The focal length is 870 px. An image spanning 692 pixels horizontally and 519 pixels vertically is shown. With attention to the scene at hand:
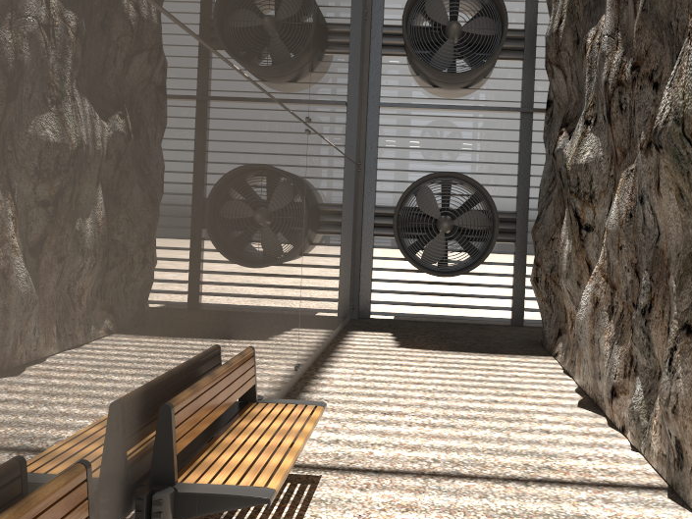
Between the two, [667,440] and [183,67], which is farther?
[667,440]

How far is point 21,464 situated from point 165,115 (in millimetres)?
1788

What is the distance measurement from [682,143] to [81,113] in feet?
11.7

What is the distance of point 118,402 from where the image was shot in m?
3.60

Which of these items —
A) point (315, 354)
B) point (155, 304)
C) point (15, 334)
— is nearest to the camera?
point (15, 334)

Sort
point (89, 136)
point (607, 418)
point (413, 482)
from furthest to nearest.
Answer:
1. point (607, 418)
2. point (413, 482)
3. point (89, 136)

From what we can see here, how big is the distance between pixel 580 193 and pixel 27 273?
270 inches

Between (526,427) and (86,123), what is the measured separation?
16.6 ft

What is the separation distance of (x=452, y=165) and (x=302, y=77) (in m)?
6.96

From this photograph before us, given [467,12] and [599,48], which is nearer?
[599,48]

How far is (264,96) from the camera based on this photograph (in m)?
6.23

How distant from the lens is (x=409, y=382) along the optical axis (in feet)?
29.4

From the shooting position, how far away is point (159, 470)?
3.88 m

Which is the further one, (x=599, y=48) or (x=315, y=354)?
(x=315, y=354)

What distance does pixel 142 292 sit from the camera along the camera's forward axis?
382 centimetres

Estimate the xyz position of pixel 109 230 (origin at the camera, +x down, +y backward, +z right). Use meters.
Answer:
(-0.11, -3.39, -0.91)

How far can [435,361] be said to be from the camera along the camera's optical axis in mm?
10359

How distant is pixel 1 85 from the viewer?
2.50 meters

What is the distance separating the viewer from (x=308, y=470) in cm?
572

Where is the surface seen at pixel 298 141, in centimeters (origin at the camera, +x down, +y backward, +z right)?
(-107, -789, -43)

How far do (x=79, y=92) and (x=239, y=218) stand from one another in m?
2.62

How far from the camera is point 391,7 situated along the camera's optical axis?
1453cm

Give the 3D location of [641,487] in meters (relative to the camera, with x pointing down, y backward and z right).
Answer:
(1.47, -5.58, 1.90)
